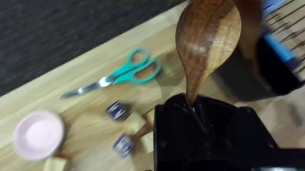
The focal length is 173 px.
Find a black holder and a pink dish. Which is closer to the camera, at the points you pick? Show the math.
Black holder: at (248, 71), depth ≈ 27.5 cm
Pink dish: at (38, 135), depth ≈ 30.9 cm
Compare the depths: 27.5 < 30.9
Answer: black holder
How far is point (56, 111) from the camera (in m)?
0.33
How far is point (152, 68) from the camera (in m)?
0.38
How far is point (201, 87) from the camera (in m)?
0.38
